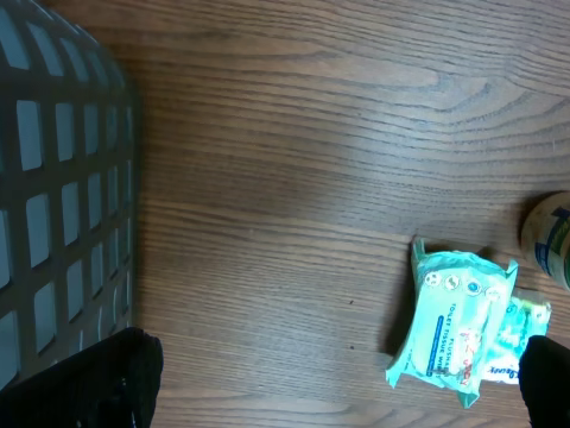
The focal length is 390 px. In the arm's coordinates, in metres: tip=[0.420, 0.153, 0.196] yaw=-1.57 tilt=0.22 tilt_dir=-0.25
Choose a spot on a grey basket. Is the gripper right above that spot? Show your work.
Grey basket: pixel (48, 113)
Spot straight below the gripper: (320, 196)
Error right in the picture ≈ -0.103 m
Error up in the picture ≈ 0.058 m
Picture right, in the arm's axes = (cos(yaw), sin(yaw)) = (cos(-1.57), sin(-1.57)) = (0.001, -1.000)
Picture up, in the arm's axes = (-sin(yaw), cos(yaw)) = (1.000, 0.001)
Move = error right × picture right + error up × picture up = -0.103 × (0.001, -1.000) + 0.058 × (1.000, 0.001) = (0.058, 0.103) m
New position = tip + move = (0.420, 0.153) + (0.058, 0.103) = (0.478, 0.256) m
Distance to move = √(0.058² + 0.103²) = 0.118 m
Lined up (within 0.02 m)? 0.118 ≥ 0.02, so no
